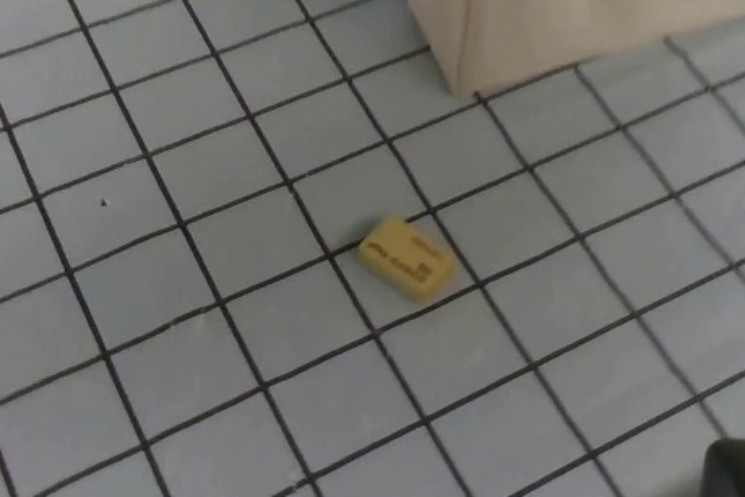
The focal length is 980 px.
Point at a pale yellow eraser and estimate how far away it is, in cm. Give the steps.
Location: (398, 252)
Edges: (371, 234), (444, 283)
Span in the image = sqrt((444 - 371)^2 + (283 - 234)^2) = 88 px
Physical span ≈ 3.8 cm
Distance from the camera = focal length * physical span / span in the image = 980 * 3.8 / 88 = 42.3 cm
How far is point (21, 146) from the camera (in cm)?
44.1
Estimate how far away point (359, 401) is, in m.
0.40
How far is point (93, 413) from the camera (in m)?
0.39
